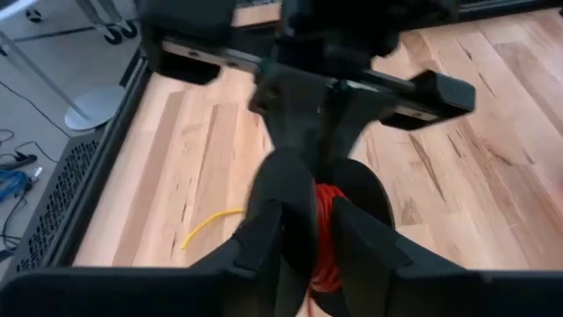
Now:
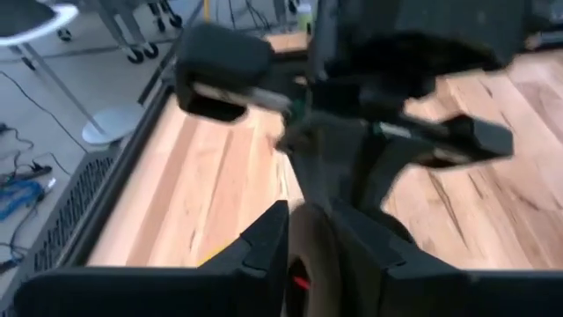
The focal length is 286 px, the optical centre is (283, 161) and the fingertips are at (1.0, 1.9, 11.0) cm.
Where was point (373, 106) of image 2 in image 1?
[337, 60]
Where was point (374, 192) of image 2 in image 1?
[340, 145]
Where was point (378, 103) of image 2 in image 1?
[341, 57]
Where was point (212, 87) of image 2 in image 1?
[181, 46]
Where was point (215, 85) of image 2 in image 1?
[183, 44]
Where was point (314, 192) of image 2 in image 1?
[284, 148]
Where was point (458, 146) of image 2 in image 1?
[425, 103]
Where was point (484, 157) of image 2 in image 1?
[452, 114]
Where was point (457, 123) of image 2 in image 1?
[425, 80]
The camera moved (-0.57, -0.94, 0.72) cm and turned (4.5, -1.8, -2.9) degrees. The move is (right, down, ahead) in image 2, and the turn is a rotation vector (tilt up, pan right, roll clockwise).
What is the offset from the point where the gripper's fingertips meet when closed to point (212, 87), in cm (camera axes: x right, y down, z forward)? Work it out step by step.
In image 1: (181, 46)
Lens distortion: small, but there's too little parallax to triangulate reliably
Depth by eye ≈ 12.6 cm
Right of the camera = (x - centre x) * depth / focal length = (212 - 283) * 12.6 / 286 = -3.1 cm
Down from the camera = (y - centre y) * depth / focal length = (87 - 161) * 12.6 / 286 = -3.3 cm
Offset = (right, down, depth) - fingertips = (-3.1, -3.3, 12.6) - (1.0, 1.9, 11.0) = (-4.1, -5.2, 1.6) cm
Between the fingers? no
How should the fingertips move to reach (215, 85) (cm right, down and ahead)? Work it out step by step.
In image 1: (183, 44)
Lens distortion: small, but there's too little parallax to triangulate reliably
Depth by eye ≈ 12.4 cm
Right of the camera = (x - centre x) * depth / focal length = (215 - 283) * 12.4 / 286 = -2.9 cm
Down from the camera = (y - centre y) * depth / focal length = (85 - 161) * 12.4 / 286 = -3.3 cm
Offset = (right, down, depth) - fingertips = (-2.9, -3.3, 12.4) - (1.0, 1.9, 11.0) = (-3.9, -5.2, 1.4) cm
Between the fingers? no
